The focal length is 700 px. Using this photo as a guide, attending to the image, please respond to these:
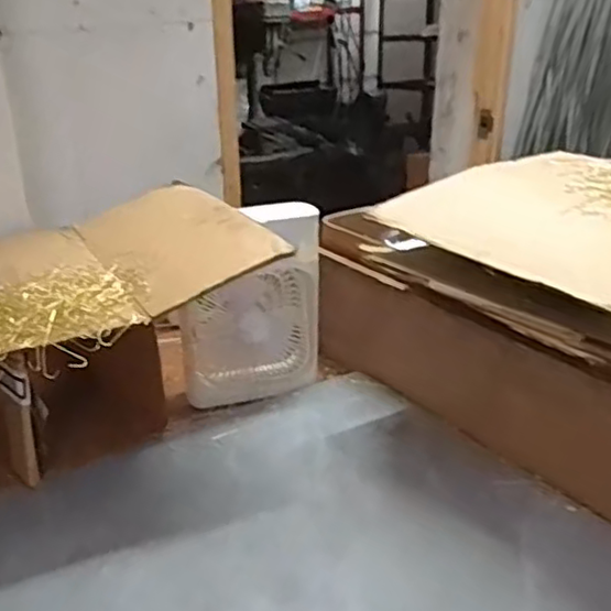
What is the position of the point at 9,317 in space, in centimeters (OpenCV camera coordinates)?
(-29.3, 1.3, 66.9)

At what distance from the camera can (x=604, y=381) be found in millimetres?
710

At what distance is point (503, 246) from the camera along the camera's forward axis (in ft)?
2.360

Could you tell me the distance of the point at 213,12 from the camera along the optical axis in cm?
120.8

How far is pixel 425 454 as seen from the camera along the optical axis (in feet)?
2.744

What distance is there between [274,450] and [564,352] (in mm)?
369

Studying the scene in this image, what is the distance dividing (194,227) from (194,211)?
31mm

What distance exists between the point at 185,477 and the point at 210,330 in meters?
0.233

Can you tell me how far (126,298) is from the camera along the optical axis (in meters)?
0.734

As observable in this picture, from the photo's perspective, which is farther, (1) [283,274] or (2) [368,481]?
(1) [283,274]

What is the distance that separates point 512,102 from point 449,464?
3.692 ft

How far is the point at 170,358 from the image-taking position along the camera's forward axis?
3.651ft

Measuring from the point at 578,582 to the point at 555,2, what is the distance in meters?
1.373

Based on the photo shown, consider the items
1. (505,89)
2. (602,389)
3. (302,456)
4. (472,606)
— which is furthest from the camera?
(505,89)

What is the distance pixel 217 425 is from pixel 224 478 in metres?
0.129

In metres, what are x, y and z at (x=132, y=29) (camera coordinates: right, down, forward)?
(-0.285, -0.443, 1.169)

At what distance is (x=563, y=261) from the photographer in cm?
68.1

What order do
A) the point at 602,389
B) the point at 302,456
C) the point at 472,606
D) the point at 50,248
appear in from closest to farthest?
the point at 472,606, the point at 602,389, the point at 302,456, the point at 50,248

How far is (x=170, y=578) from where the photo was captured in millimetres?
628

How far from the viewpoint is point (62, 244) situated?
0.940 metres

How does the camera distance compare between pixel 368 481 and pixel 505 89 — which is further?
pixel 505 89

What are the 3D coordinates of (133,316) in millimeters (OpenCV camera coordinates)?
(-173, 12, 692)
